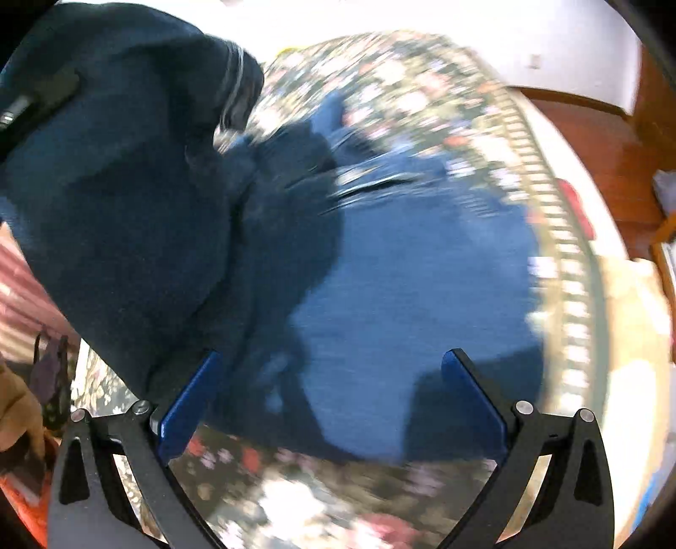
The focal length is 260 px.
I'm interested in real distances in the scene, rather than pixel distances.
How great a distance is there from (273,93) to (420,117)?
32.8 cm

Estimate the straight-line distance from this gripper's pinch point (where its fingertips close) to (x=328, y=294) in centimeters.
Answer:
6.7

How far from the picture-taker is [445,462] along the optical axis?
0.127 m

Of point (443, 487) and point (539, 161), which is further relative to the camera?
point (539, 161)

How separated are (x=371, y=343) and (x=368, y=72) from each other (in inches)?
16.09

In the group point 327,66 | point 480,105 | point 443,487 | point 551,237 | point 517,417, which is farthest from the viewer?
point 327,66

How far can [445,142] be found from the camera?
0.246 m

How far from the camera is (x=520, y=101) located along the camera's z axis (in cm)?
26.9

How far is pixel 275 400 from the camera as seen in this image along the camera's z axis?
0.165m

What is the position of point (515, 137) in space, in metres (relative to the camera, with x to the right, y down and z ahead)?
(0.247, -0.191, 0.243)

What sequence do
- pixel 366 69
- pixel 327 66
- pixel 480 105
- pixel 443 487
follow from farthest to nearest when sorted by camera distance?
pixel 327 66 → pixel 366 69 → pixel 480 105 → pixel 443 487

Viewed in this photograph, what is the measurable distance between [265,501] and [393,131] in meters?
0.396

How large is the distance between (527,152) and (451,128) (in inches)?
4.18

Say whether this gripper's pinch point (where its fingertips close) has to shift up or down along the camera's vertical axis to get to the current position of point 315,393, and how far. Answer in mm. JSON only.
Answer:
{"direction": "down", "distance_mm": 38}

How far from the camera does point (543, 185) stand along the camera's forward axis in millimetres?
196

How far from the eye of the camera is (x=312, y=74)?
416 mm

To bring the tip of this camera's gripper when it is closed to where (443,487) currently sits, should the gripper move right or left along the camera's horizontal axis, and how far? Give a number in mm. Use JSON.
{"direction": "right", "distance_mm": 73}

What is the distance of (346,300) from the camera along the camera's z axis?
18.5 centimetres

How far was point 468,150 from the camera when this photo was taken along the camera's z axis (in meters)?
0.239

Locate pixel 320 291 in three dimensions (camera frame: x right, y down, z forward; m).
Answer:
(-0.008, 0.007, 0.193)

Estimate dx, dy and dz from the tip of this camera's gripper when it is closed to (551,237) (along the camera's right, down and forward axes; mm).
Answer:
(193, -75, 36)

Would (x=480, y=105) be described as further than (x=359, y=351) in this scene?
Yes

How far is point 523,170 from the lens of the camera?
218mm

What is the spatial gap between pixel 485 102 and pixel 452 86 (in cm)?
5.9

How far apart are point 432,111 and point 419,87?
0.188 ft

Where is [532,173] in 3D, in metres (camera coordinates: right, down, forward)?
(0.231, -0.122, 0.211)
